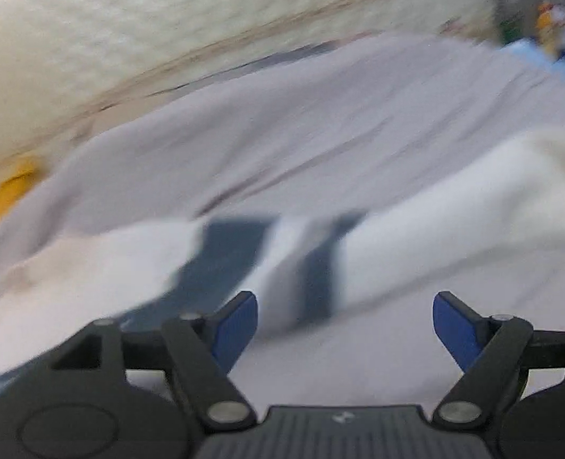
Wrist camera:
Query: Can you tell me which is farther away, the spot at pixel [428, 43] or the spot at pixel [424, 161]?
(1) the spot at pixel [428, 43]
(2) the spot at pixel [424, 161]
Result: (1)
Query: If you measured straight from the spot at pixel [313, 14] to the spot at pixel [126, 135] with a ruler, what would you get?
(1) 290 millimeters
(2) 1289 millimeters
(3) 784 millimeters
(4) 477 millimeters
Result: (4)
Query: What distance is the spot at pixel [447, 19] from the camera at?
(1) 756 millimeters
(2) 1478 millimeters
(3) 387 millimeters
Result: (1)
Query: How far do you reckon the spot at pixel [424, 161] is from the spot at pixel [403, 349]?
(1) 475 millimeters
(2) 114 millimeters
(3) 968 millimeters
(4) 233 millimeters
Result: (4)
Query: How far away from the viewer does the spot at pixel [313, 14] sit?
(1) 1261 millimeters
(2) 240 millimeters
(3) 725 millimeters
(4) 417 millimeters
Result: (3)
Query: Please report the distance between the lens and the spot at pixel [403, 349].
(1) 121 millimeters
(2) 251 millimeters
(3) 59 millimeters
Result: (2)
Query: Range to the spot at pixel [126, 135]?
(1) 312 millimeters
(2) 491 millimeters
Result: (2)
Query: How far off is the spot at pixel [428, 43] from the spot at pixel [176, 173]?
(1) 810 millimeters
(2) 191 millimeters
(3) 393 millimeters
(4) 1668 millimeters
Result: (3)
